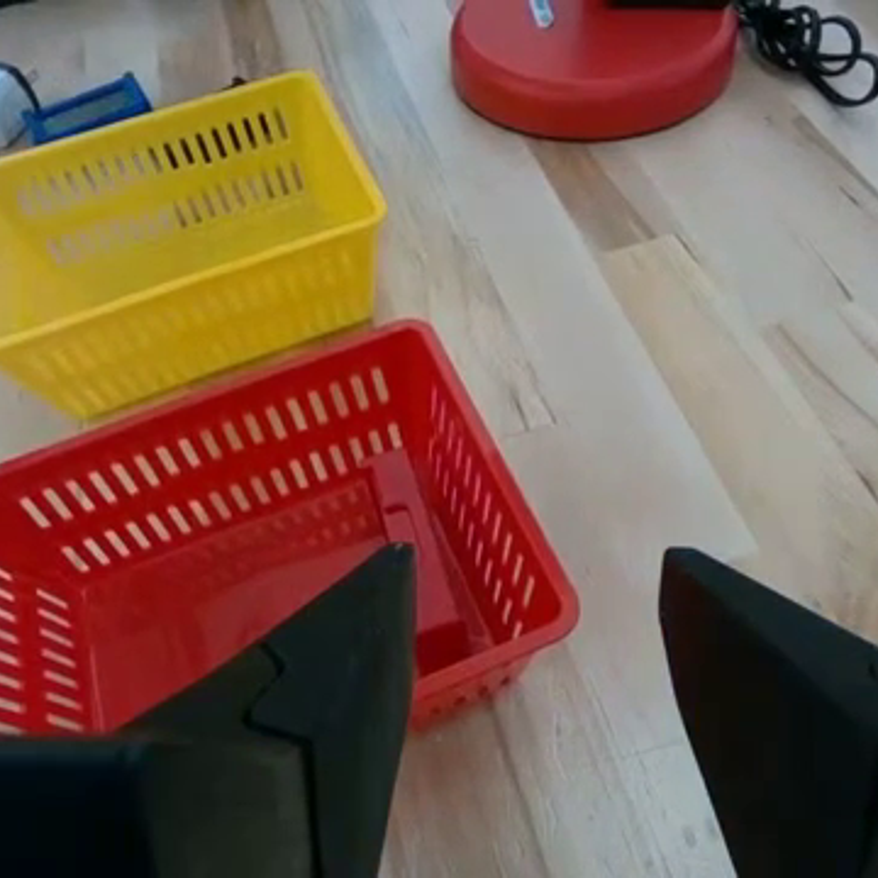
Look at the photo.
Query: What's the camera's distance to the red basket seen at (247, 549)?
Result: 11 inches
Query: Determine if the red basket seen at (247, 549) is positioned left of the end effector.
Result: Yes
